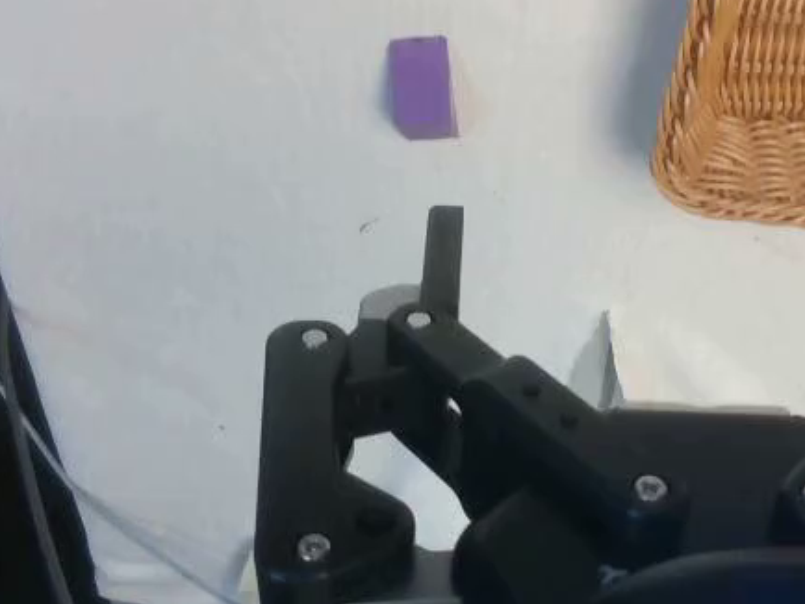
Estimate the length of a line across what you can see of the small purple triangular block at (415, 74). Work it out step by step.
Physical span ≈ 5.0 cm
Edge pixels: (412, 38), (423, 140)
Span in the image = sqrt((423 - 412)^2 + (140 - 38)^2) = 103 px
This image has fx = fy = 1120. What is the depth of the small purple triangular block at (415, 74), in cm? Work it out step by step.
Depth = focal length * physical span / span in the image = 1120 * 5.0 / 103 = 54.4 cm
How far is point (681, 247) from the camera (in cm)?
65.6
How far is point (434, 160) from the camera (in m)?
0.617
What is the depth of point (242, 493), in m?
0.832
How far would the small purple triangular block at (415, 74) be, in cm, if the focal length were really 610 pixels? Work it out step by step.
Depth = focal length * physical span / span in the image = 610 * 5.0 / 103 = 29.6 cm
